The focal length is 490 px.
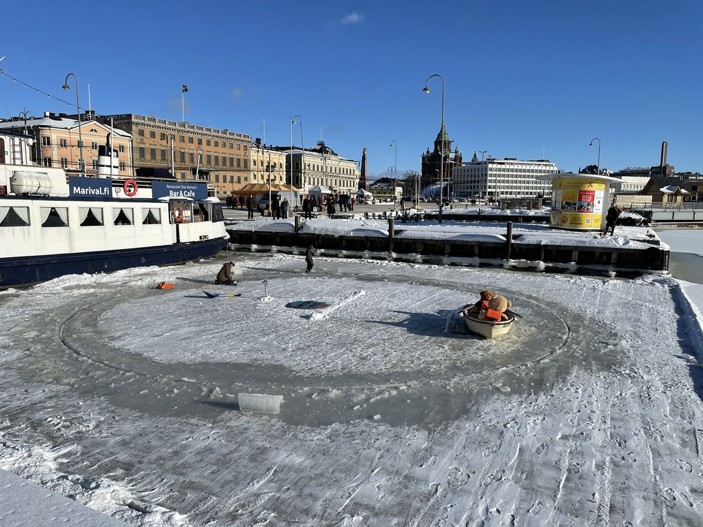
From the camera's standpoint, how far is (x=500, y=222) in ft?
149

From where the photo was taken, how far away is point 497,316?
1109 centimetres

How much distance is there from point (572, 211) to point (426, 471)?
27.0 metres

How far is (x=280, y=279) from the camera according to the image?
746 inches

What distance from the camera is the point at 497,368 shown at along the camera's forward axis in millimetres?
9477

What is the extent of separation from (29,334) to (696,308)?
58.0ft

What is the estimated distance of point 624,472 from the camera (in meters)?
6.04

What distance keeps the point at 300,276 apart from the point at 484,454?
14.1m

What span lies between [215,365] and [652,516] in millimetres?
7324

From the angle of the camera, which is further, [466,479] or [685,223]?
[685,223]

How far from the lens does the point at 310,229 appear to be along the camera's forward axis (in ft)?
92.0

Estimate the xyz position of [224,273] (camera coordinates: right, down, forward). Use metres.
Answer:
(-4.63, 0.37, 17.78)

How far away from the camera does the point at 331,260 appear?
25.1 m

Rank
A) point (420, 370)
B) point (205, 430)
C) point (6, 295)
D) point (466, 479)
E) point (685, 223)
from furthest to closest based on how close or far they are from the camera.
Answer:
point (685, 223) > point (6, 295) > point (420, 370) > point (205, 430) > point (466, 479)

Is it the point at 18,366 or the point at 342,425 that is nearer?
the point at 342,425

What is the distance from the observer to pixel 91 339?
11172mm

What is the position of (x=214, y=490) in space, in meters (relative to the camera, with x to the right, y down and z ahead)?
(-1.58, 2.61, 5.59)

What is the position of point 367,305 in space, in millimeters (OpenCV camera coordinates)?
(484, 1259, 14625)

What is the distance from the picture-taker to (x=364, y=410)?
7.67 meters

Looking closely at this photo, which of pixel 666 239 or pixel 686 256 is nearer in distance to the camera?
pixel 686 256

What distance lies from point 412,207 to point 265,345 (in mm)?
52423

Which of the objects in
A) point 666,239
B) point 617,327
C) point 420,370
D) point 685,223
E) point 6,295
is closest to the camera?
point 420,370

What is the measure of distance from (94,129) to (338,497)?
7214 cm
